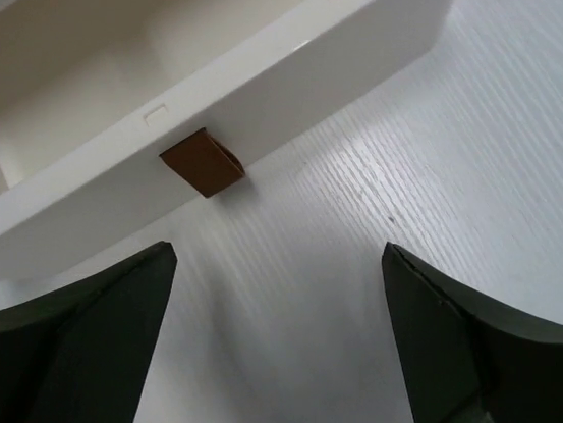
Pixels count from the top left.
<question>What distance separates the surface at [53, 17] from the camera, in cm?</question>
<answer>23.5</answer>
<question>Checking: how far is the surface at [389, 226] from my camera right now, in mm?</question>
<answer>190</answer>
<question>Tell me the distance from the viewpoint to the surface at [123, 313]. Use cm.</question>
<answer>11.0</answer>
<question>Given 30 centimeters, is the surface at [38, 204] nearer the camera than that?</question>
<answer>Yes.</answer>
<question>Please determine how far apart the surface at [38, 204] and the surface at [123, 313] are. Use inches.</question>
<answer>2.4</answer>
